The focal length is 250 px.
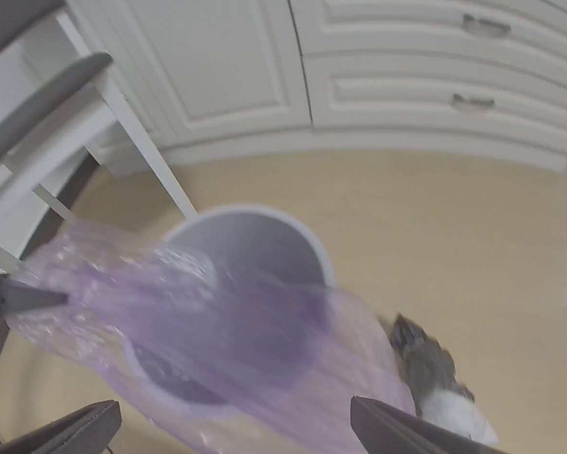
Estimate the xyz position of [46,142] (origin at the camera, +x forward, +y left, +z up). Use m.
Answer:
(0.253, 0.319, 0.139)

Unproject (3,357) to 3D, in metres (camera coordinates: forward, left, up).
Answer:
(0.439, 0.955, -0.407)

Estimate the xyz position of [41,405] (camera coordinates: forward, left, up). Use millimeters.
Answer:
(342, 610, -438)

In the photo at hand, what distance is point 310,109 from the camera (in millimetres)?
636

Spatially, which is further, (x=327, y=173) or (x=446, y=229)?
(x=327, y=173)

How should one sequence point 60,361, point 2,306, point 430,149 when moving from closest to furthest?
1. point 2,306
2. point 60,361
3. point 430,149

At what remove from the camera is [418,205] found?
56.5cm

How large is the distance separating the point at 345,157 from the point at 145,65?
57.7 centimetres

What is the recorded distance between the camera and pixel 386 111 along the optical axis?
0.607 metres

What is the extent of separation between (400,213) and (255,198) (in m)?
0.349

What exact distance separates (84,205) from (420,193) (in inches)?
45.93

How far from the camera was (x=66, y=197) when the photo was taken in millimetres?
835

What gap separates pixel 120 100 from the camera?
11.73 inches

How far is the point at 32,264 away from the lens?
0.559 feet

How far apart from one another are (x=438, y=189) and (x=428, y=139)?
0.516 feet

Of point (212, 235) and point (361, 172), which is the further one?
point (361, 172)

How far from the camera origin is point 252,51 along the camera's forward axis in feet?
1.729

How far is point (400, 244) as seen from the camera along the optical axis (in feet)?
1.663

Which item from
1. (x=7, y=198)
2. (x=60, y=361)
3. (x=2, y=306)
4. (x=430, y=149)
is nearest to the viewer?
(x=2, y=306)

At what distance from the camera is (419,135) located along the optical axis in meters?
0.650

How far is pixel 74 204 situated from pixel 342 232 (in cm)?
108.2

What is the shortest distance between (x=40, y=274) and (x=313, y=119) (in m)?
0.662

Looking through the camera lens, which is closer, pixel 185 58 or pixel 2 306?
pixel 2 306
